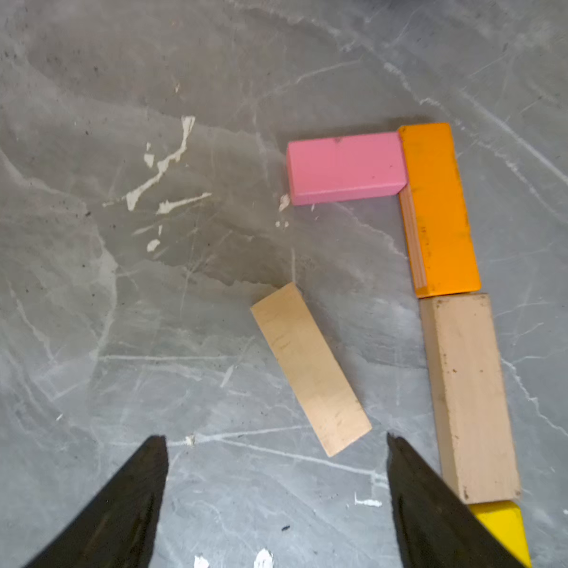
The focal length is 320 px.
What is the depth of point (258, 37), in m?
0.19
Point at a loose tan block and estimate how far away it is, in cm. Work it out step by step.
Position in the image: (309, 366)
Edge pixels: (288, 381), (334, 357)
Size in pixels = √((334 − 288)² + (381 − 357)²) = 52 px
Real size ≈ 2.5 cm
Distance from the camera = focal length × real size / size in pixels = 320 × 2.5 / 52 = 15.4 cm
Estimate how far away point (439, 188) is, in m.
0.17
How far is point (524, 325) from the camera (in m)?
0.17
